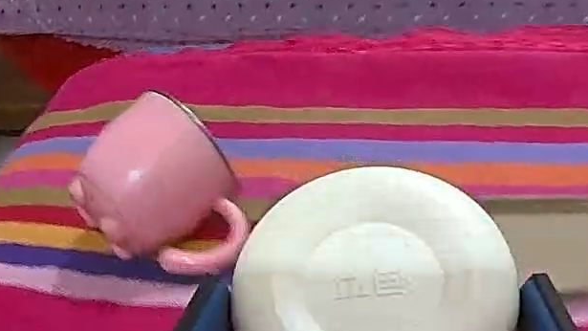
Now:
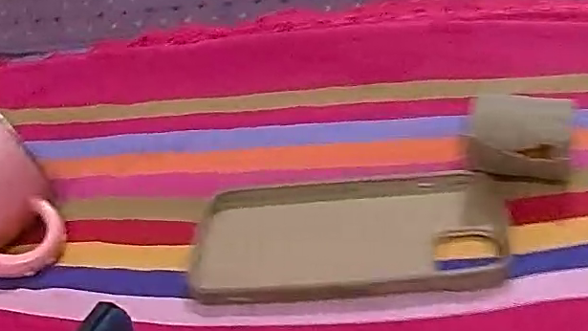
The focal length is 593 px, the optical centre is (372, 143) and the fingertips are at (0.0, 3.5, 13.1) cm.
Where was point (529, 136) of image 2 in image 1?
out of view
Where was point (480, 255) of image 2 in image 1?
out of view
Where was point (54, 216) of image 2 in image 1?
[240, 216]
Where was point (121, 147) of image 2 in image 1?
[291, 151]
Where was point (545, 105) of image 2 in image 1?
out of view
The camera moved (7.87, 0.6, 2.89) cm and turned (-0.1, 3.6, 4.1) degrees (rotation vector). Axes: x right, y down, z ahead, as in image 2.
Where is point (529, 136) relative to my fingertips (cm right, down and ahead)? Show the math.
In image 1: out of view, so can't triangulate
Depth by eye ≈ 28.6 cm
Right of the camera ≈ 7.8 cm
Down from the camera ≈ -0.3 cm
From the fingertips = (right, down, depth) - fingertips = (7.8, -0.3, 28.6) - (0.0, 3.5, 13.1) = (7.8, -3.8, 15.5) cm
Between the fingers? no
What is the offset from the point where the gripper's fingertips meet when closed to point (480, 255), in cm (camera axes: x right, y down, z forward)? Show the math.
In image 1: out of view, so can't triangulate
Depth by eye ≈ 26.4 cm
Right of the camera = (x - centre x) * depth / focal length = (480 - 372) * 26.4 / 593 = 4.8 cm
Down from the camera = (y - centre y) * depth / focal length = (255 - 143) * 26.4 / 593 = 5.0 cm
From the fingertips = (right, down, depth) - fingertips = (4.8, 5.0, 26.4) - (0.0, 3.5, 13.1) = (4.8, 1.5, 13.3) cm
Between the fingers? no
